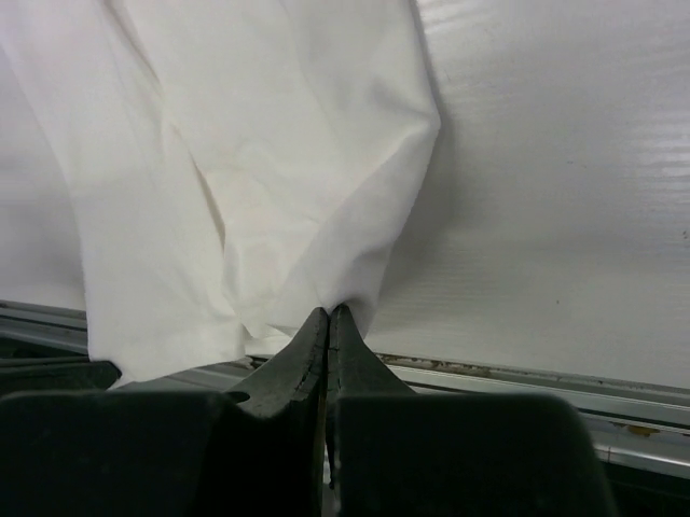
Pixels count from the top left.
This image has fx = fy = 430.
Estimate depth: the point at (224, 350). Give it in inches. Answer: The point at (224, 350) sits about 10.0 in away.
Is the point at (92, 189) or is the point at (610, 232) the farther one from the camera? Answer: My answer is the point at (92, 189).
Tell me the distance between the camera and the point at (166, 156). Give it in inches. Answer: The point at (166, 156) sits about 9.2 in away.
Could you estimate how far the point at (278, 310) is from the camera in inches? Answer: About 8.7 in from the camera.
